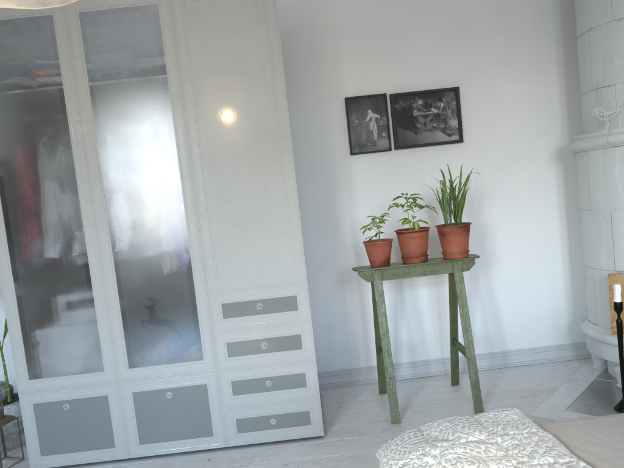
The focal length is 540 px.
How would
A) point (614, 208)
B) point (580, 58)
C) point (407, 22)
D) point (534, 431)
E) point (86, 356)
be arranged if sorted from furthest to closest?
1. point (86, 356)
2. point (407, 22)
3. point (580, 58)
4. point (614, 208)
5. point (534, 431)

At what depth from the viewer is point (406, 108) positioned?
3237 mm

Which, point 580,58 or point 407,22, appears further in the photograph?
point 407,22

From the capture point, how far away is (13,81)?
532 centimetres

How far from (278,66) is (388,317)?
1.67 metres

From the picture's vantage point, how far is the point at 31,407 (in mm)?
2591

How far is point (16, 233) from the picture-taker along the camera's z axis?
5.22 m

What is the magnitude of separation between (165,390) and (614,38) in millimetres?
2797

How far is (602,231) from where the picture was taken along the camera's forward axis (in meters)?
2.81

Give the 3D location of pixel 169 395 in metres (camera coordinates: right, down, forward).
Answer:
(-0.69, 0.73, 2.61)

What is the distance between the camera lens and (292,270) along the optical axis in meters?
2.57

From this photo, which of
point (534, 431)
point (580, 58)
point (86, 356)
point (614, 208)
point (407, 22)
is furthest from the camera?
point (86, 356)

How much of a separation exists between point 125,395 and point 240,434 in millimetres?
583

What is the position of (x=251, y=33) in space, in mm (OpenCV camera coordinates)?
(-275, -963, 2477)

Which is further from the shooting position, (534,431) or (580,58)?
(580,58)

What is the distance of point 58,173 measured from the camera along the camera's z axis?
517 centimetres

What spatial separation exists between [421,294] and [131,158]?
10.5 ft

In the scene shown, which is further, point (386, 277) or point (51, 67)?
point (51, 67)

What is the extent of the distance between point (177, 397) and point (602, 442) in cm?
192

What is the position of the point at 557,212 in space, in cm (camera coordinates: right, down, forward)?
(152, -19, 333)

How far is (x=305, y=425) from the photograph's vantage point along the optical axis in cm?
264

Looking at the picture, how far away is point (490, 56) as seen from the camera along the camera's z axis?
324 centimetres

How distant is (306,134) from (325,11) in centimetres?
73
